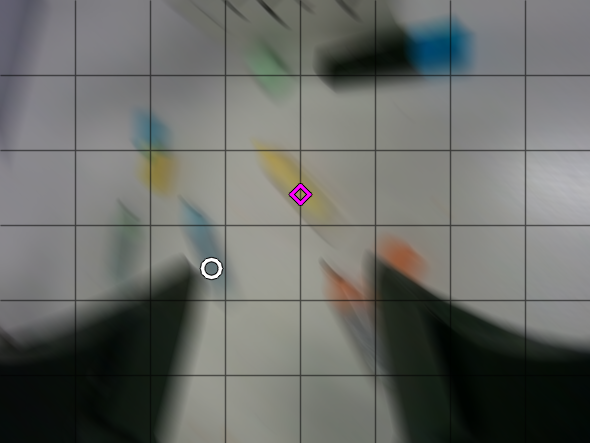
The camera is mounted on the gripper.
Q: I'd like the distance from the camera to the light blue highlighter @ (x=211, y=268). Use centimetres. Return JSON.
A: {"value_cm": 31.9}
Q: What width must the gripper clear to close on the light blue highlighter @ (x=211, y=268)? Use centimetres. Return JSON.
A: {"value_cm": 2.4}
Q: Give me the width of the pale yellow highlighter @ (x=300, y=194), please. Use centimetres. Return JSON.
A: {"value_cm": 2.7}
